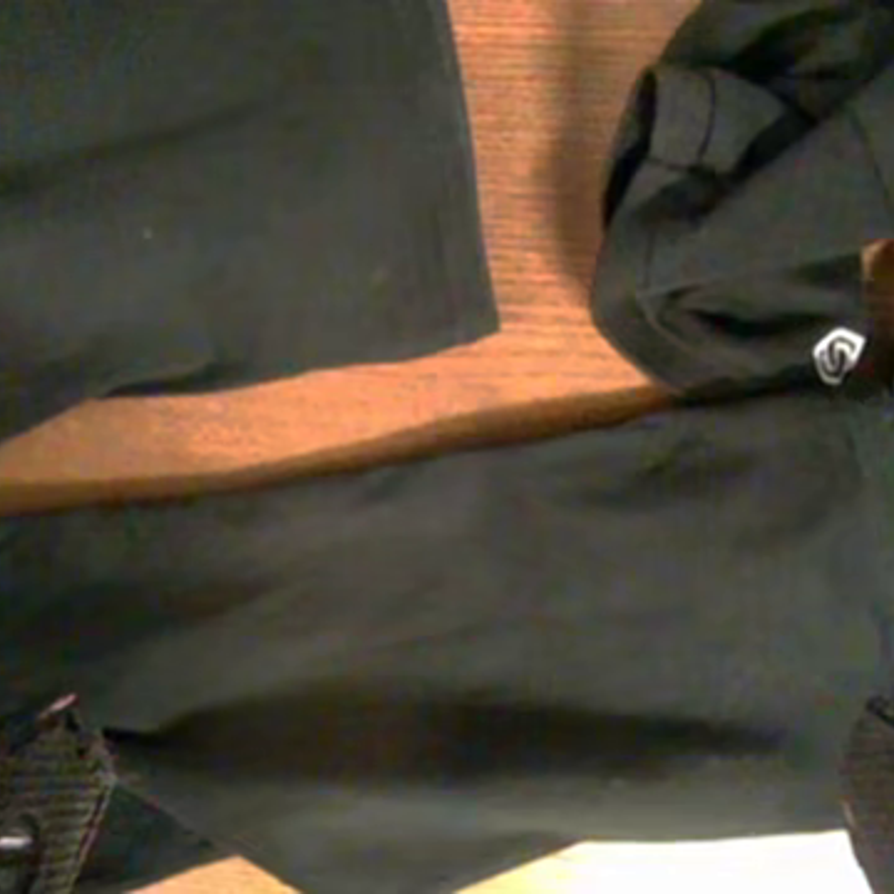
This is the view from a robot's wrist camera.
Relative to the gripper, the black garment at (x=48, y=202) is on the left.
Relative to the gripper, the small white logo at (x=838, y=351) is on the right.
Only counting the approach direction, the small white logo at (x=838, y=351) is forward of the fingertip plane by 16cm.
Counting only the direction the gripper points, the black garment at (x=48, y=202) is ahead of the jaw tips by 20cm.
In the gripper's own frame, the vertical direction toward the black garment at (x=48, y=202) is up.
